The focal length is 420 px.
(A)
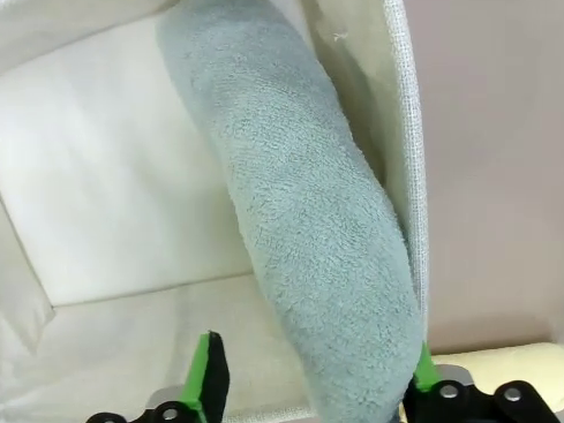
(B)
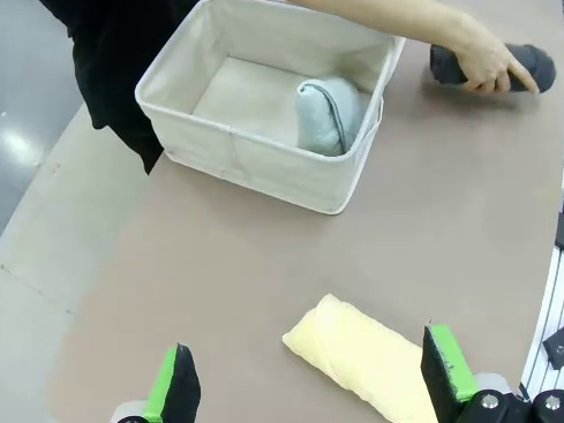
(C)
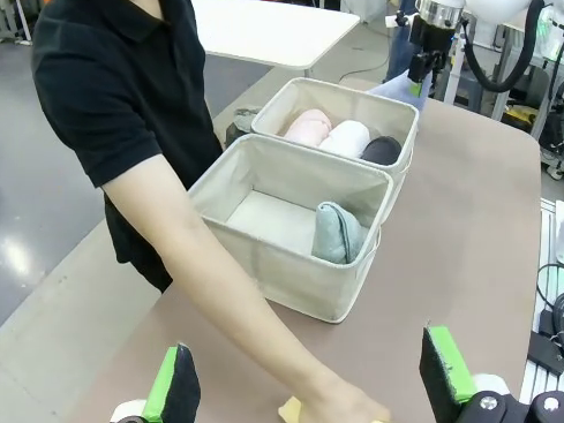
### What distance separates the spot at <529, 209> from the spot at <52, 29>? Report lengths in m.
0.946 meters

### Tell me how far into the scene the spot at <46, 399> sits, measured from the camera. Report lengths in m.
1.304 meters

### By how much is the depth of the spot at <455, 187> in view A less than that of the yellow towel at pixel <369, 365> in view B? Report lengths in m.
0.117 meters

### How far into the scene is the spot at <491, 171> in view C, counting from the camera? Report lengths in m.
0.893 meters

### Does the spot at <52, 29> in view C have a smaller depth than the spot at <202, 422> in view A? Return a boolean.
False

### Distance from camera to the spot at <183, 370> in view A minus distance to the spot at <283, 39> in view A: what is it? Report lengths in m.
0.051 meters

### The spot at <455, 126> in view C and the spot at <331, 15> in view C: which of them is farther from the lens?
The spot at <331, 15> in view C

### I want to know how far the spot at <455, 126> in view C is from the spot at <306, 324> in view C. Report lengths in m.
0.691 meters

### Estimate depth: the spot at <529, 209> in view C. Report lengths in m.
0.813 meters

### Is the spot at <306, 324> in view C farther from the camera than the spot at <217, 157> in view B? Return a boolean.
True

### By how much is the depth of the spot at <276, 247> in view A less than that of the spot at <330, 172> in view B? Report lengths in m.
0.317 meters

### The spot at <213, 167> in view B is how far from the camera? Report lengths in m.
0.553 meters

